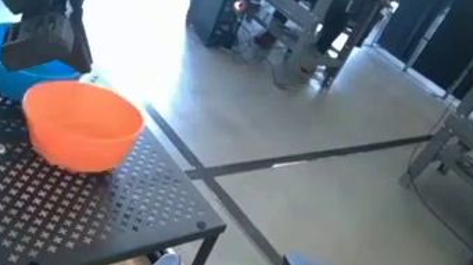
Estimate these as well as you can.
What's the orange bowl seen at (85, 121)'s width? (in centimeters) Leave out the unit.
11.4
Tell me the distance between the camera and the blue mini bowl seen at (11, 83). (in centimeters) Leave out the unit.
47.9
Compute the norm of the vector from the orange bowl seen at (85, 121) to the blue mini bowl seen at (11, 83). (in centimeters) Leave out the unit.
8.5
